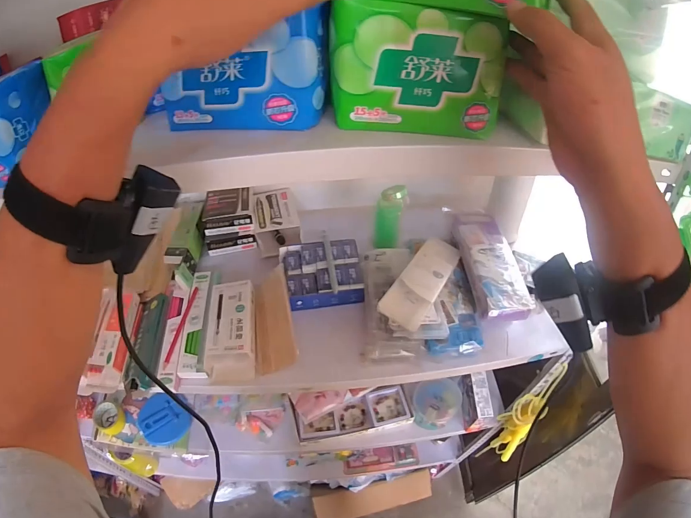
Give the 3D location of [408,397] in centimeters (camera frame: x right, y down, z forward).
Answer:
(15.9, 33.9, 86.2)

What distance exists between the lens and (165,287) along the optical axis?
63.3cm

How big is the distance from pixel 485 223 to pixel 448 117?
46.9 cm

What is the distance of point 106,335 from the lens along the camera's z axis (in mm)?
504

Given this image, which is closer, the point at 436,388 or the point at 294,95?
the point at 294,95

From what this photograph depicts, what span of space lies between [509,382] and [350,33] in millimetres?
1285

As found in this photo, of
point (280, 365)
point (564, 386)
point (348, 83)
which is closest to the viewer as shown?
point (348, 83)

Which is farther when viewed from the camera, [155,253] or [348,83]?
[155,253]

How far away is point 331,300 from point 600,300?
45.7 centimetres

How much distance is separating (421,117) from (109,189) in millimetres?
222

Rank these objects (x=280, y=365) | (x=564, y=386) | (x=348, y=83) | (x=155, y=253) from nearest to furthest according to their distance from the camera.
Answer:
1. (x=348, y=83)
2. (x=280, y=365)
3. (x=155, y=253)
4. (x=564, y=386)

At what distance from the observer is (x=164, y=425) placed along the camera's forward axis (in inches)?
31.29

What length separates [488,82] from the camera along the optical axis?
0.24m

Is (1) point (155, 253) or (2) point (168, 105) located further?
(1) point (155, 253)

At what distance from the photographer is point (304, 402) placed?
82.1 centimetres

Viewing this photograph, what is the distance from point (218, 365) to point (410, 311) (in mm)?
299

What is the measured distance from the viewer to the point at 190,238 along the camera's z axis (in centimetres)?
67.3

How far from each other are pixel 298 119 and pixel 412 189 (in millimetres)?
593

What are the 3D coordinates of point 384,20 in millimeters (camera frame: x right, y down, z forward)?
(31, -164, 217)

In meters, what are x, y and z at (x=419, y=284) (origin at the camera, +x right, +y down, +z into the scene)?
(0.117, 0.040, 0.578)

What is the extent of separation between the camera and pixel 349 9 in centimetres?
21.6

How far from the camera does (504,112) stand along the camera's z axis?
31.0 cm

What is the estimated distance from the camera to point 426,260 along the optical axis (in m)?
0.61
